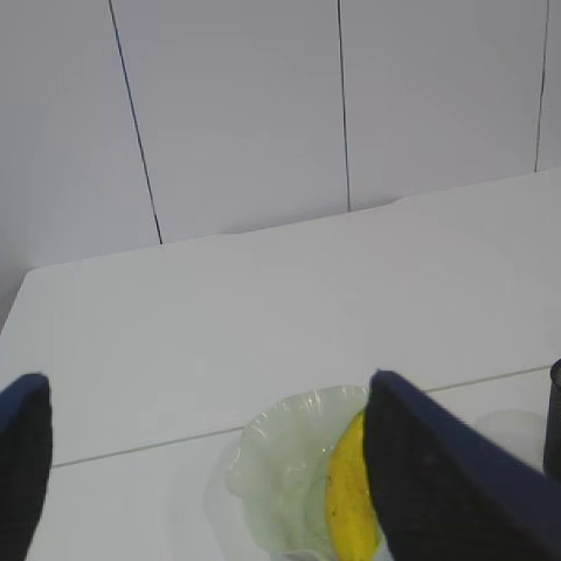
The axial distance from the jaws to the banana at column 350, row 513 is 26.0 centimetres.
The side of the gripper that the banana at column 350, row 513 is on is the right.
